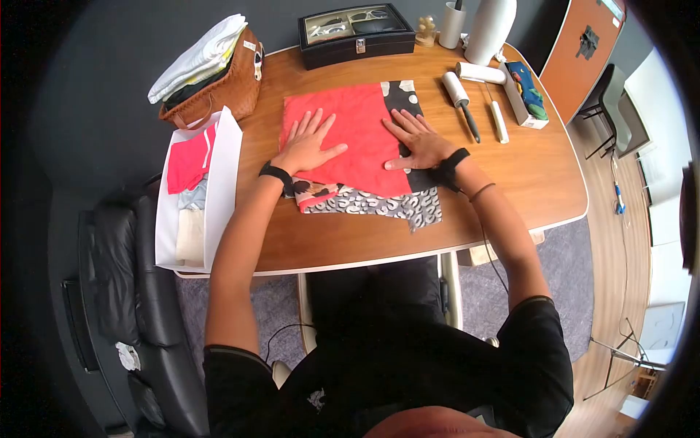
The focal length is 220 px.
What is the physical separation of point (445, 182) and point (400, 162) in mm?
106

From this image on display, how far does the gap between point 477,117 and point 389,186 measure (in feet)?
1.058

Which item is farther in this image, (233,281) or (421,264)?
(421,264)

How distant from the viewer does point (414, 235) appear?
45.3cm

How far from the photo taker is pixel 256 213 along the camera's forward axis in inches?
13.37

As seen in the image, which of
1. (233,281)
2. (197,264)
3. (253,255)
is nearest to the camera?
(233,281)

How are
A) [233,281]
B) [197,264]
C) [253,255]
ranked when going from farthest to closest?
1. [197,264]
2. [253,255]
3. [233,281]

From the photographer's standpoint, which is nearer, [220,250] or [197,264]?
[220,250]

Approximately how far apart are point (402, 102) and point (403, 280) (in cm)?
46.6

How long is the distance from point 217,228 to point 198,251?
0.139 m

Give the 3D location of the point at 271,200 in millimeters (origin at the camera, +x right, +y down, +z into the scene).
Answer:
(-150, -32, 371)

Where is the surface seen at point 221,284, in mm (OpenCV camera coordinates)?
(-206, 100, 283)

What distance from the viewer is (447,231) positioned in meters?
0.446

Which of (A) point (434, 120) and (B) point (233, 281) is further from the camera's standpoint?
(A) point (434, 120)

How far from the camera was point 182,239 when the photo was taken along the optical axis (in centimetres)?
46.6

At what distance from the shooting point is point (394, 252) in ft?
1.504

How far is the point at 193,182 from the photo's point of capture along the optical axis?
0.456 meters

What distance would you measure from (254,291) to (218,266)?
1.064 m

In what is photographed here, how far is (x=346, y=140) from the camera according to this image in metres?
0.489

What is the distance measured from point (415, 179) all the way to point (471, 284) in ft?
3.056

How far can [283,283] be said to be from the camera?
1216 millimetres

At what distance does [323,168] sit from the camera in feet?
1.574

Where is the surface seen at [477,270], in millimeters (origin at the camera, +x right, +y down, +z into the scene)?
(673, 295, 1111)
